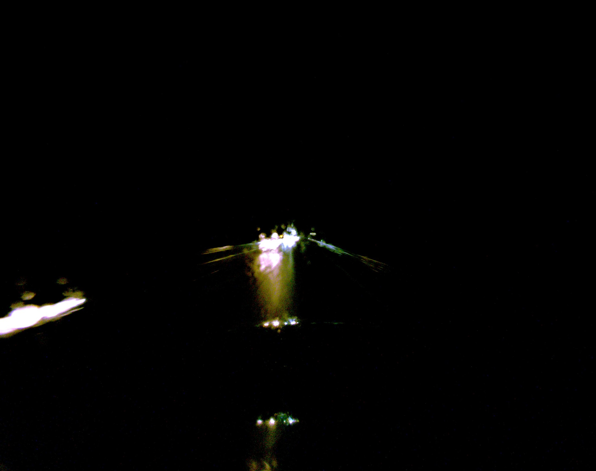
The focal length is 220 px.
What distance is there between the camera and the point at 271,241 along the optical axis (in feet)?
79.5

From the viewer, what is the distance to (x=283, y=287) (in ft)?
22.0

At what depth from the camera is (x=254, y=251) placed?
2286 cm

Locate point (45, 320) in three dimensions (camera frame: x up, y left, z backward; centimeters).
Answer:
(-95, 286, -249)

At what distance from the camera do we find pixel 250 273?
9.26 meters

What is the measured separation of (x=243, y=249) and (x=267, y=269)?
14.8 meters

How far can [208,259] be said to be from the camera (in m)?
5.76

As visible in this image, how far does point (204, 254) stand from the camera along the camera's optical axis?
5.90 m

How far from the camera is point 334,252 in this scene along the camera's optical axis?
1792 centimetres

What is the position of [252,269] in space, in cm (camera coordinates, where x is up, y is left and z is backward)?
(-161, 228, -1020)

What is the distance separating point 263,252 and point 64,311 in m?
21.4

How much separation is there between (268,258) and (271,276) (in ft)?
51.6

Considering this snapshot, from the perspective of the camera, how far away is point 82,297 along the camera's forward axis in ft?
9.15

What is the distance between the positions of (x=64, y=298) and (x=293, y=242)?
5055 cm

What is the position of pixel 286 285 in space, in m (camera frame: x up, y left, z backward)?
(-1.61, 0.51, -7.03)

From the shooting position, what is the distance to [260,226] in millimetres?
36382

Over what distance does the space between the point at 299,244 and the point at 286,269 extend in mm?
68690
